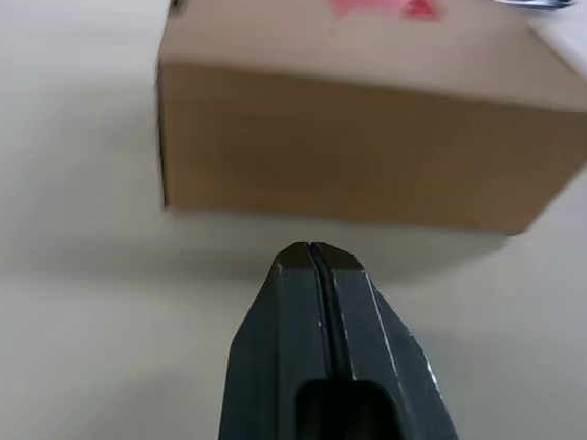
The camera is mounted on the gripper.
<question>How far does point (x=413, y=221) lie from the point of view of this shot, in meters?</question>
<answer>approximately 0.151 m</answer>
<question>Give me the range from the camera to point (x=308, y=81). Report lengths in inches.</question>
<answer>approximately 4.2 in</answer>
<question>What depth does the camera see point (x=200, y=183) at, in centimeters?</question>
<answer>approximately 13.3 cm</answer>
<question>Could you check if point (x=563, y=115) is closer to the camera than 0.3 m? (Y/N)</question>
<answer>Y</answer>
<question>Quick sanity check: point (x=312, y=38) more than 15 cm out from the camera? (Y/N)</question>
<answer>N</answer>
